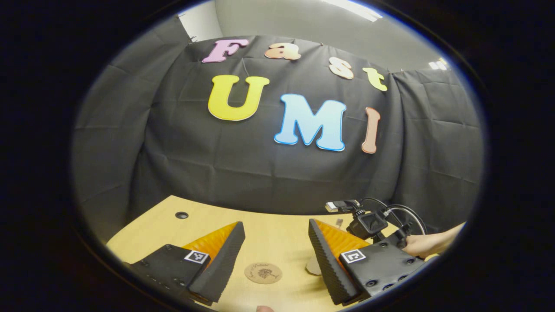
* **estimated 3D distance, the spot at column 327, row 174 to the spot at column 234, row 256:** 78.0 cm.
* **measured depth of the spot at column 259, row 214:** 64.2 cm.
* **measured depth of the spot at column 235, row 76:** 68.7 cm.
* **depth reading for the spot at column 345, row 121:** 78.4 cm.
